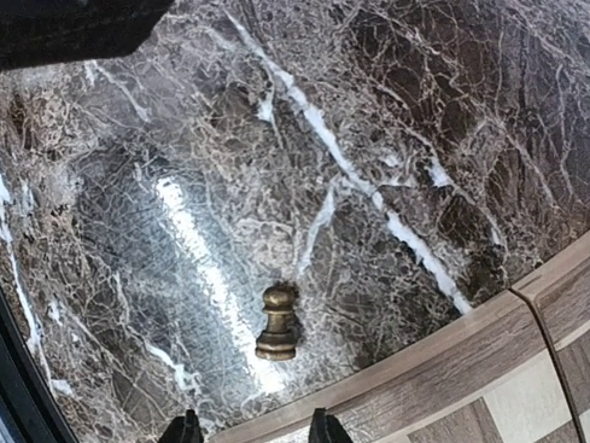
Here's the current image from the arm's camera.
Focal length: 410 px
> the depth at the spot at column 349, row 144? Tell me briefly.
Estimated at 6.1 inches.
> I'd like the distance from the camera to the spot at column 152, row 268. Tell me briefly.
6.7 inches.
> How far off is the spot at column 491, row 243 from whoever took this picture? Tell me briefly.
5.8 inches.
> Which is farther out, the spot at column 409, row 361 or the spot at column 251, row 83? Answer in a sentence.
I think the spot at column 251, row 83.
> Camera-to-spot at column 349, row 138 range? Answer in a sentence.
It's about 6.1 inches away.
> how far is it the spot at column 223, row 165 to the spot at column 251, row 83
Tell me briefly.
1.4 inches or so.
